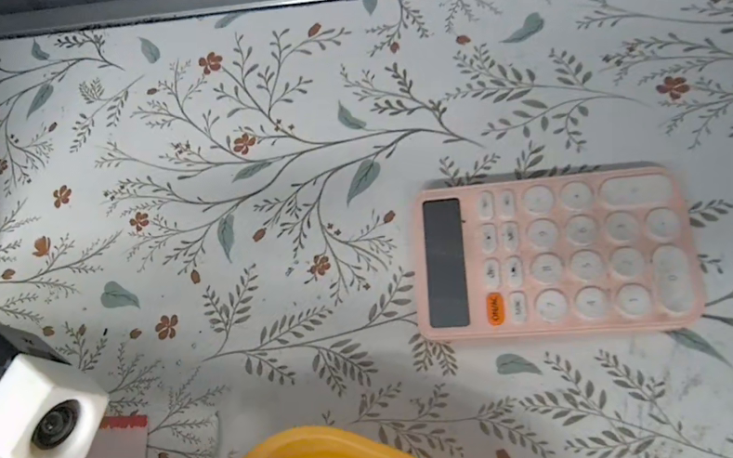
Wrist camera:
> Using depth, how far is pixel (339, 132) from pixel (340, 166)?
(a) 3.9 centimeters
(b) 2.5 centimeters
(b) 2.5 centimeters
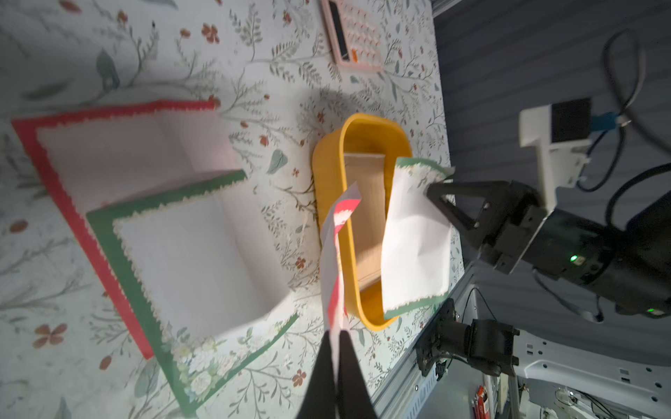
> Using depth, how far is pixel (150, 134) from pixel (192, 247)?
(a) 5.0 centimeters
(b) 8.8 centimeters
(b) 8.8 centimeters
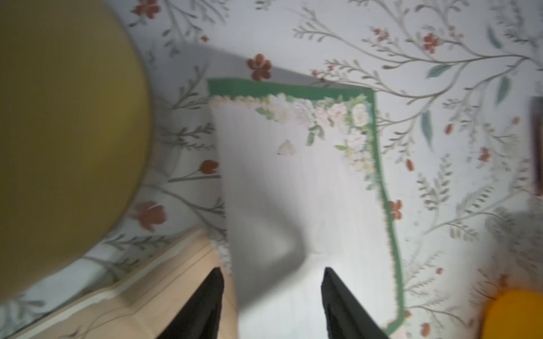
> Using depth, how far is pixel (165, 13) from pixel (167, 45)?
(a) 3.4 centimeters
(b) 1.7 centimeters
(b) 1.7 centimeters
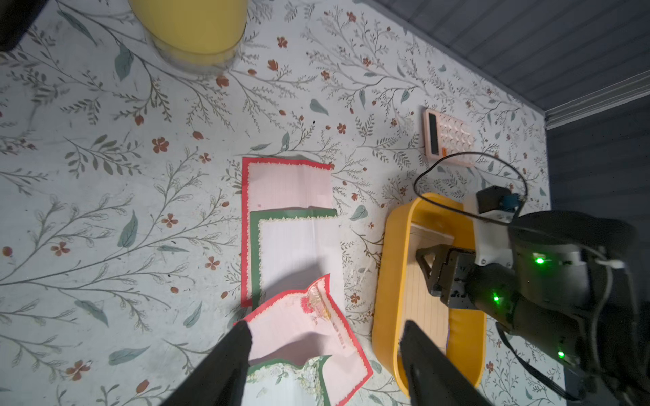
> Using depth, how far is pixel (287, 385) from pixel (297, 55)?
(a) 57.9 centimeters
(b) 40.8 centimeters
(b) 40.8 centimeters
